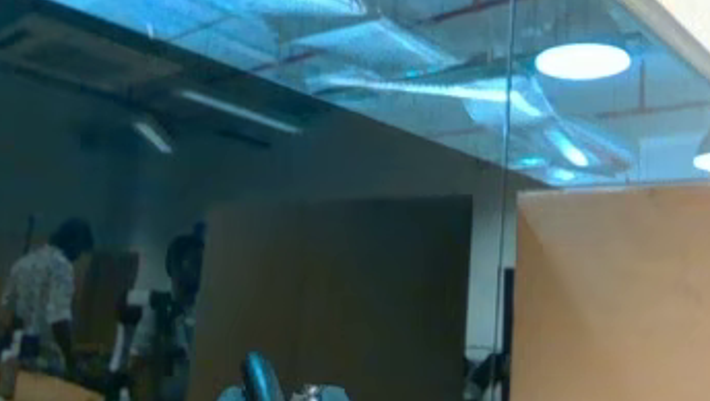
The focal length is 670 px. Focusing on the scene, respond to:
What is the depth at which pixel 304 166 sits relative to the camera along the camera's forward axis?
34.15 inches

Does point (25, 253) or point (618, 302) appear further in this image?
point (618, 302)

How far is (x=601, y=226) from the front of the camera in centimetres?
106.1

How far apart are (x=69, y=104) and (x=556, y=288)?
2.581ft

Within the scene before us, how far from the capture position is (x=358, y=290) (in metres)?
0.935

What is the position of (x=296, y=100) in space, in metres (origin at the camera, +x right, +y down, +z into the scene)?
(-0.077, -0.128, 0.854)

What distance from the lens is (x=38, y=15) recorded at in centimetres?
60.2

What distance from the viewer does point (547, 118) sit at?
1270 mm

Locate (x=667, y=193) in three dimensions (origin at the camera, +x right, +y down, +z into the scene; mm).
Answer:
(443, -11, 1008)

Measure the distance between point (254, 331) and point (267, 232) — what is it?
12.0 cm

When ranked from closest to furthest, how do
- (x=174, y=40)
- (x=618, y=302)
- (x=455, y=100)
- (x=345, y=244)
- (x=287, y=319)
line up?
(x=174, y=40) < (x=287, y=319) < (x=345, y=244) < (x=618, y=302) < (x=455, y=100)

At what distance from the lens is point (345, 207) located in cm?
92.1

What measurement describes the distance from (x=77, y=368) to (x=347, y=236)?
0.408m

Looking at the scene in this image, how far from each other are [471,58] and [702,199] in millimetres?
386

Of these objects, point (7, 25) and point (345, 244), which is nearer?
point (7, 25)

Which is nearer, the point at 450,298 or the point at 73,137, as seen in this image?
the point at 73,137

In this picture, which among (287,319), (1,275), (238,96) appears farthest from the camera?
(287,319)

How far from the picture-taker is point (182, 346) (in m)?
0.722

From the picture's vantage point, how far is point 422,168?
3.418 feet

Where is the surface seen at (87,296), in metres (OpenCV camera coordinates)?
(-0.264, 0.095, 0.638)

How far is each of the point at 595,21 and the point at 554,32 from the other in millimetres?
115

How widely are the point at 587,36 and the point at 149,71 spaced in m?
0.818

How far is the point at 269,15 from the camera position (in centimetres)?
80.8
